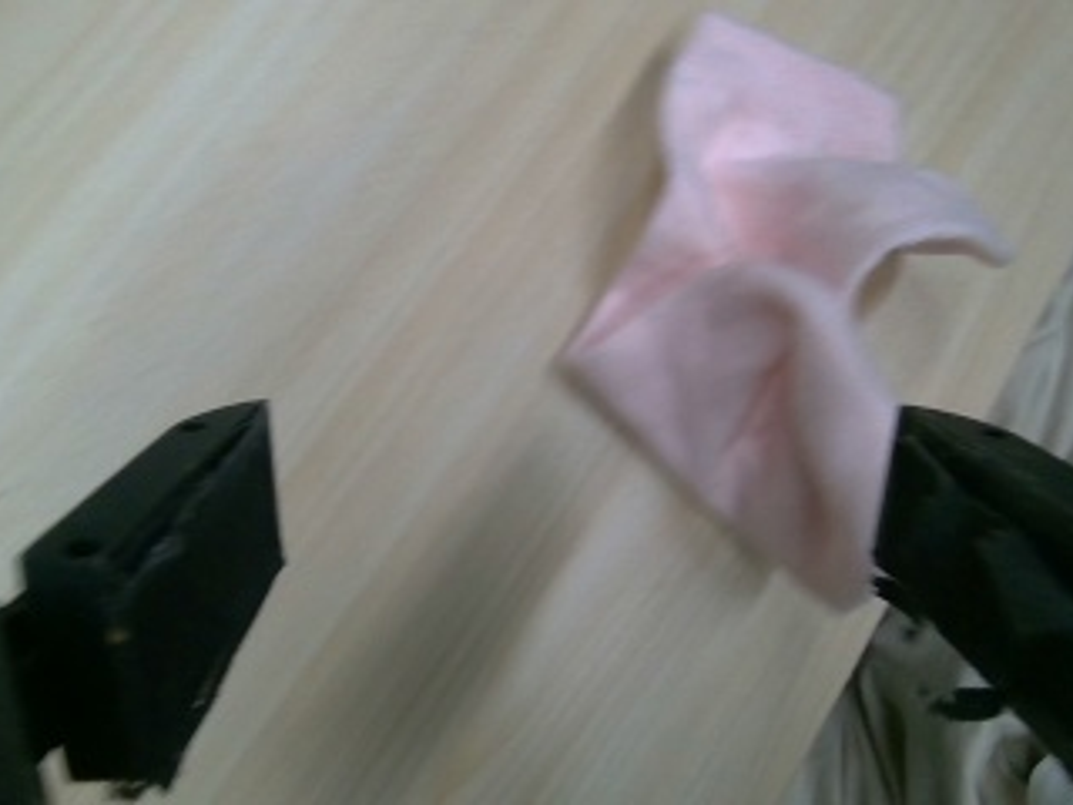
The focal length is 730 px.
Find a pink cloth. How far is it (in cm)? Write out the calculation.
Position in the image: (719, 353)
Edges: (701, 494), (869, 89)
Size in the image = sqrt((869 - 701)^2 + (494 - 89)^2) = 438 px
Real size: about 10.5 cm
Depth = focal length * real size / size in the image = 730 * 10.5 / 438 = 17.5 cm
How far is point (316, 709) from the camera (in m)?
0.152
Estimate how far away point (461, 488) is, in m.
0.162
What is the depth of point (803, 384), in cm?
15.5
